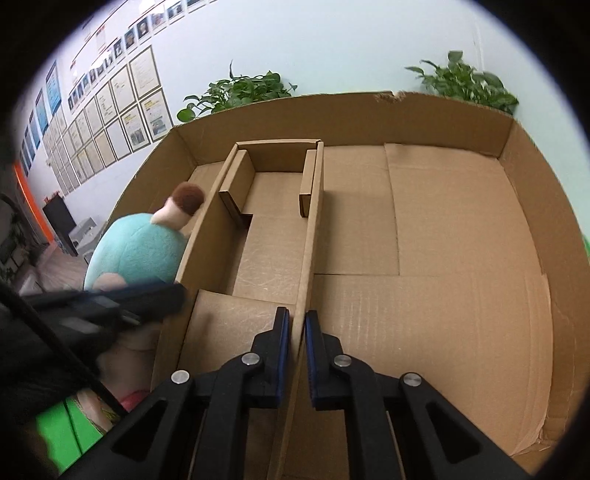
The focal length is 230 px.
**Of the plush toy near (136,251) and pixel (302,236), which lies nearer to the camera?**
the plush toy near (136,251)

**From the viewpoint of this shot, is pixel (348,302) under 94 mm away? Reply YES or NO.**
NO

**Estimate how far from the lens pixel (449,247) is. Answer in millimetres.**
168 mm

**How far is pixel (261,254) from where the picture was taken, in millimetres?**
180 mm

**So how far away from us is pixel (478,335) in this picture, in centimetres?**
12.7 cm

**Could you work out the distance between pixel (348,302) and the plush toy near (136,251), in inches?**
6.4 in

